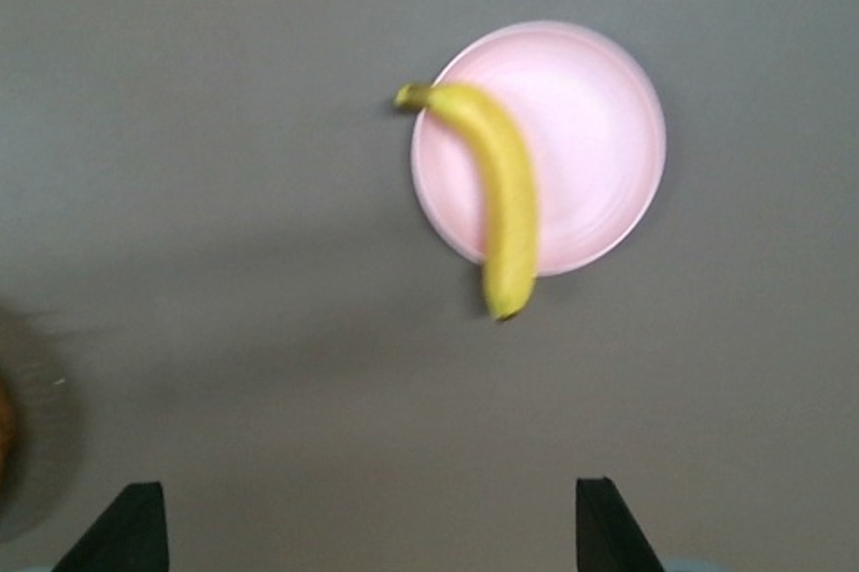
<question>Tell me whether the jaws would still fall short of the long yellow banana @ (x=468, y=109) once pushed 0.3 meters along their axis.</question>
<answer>yes</answer>
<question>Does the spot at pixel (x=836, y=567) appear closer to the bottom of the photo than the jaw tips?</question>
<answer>Yes.</answer>
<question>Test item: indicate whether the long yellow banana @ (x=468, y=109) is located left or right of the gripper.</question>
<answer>It's right for the long yellow banana @ (x=468, y=109).</answer>
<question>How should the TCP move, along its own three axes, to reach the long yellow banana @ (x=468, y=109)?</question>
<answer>The gripper should go 0.053 meters right, 0.114 meters up and 0.385 meters forward.</answer>
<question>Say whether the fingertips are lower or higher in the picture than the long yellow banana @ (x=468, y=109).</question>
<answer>In the picture, the fingertips appear lower than the long yellow banana @ (x=468, y=109).</answer>
